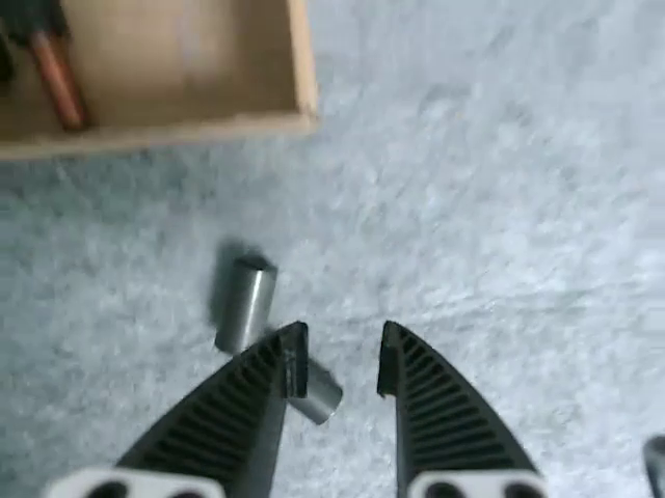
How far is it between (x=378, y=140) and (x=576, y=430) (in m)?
0.144

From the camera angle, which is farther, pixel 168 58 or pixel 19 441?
pixel 19 441

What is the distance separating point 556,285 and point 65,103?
7.35 inches

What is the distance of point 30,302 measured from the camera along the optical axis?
17.8cm

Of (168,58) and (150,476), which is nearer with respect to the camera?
(150,476)

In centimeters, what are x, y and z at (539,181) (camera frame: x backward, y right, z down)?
(-17.7, 7.3, -2.6)

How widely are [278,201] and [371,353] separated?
2.76 inches

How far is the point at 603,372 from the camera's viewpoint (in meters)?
0.191

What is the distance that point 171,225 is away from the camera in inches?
6.87

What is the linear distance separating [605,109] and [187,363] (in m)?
0.185

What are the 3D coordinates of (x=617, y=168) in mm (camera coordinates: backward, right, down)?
(-176, 102, -31)

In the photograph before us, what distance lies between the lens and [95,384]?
0.185 metres

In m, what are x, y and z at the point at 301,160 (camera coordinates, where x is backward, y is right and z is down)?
(-0.172, -0.016, -0.033)

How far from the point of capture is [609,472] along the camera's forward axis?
0.200 m

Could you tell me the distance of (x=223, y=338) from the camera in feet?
0.555

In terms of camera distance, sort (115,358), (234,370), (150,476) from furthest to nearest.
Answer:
(115,358), (234,370), (150,476)

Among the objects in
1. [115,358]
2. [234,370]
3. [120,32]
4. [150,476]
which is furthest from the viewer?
[115,358]

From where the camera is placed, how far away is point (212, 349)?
0.184 metres

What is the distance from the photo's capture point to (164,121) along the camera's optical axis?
0.166m

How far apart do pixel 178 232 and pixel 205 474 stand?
0.381ft

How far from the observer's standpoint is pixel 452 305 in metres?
0.184

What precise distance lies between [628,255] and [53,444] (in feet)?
0.788

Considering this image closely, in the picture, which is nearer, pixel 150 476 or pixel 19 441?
pixel 150 476
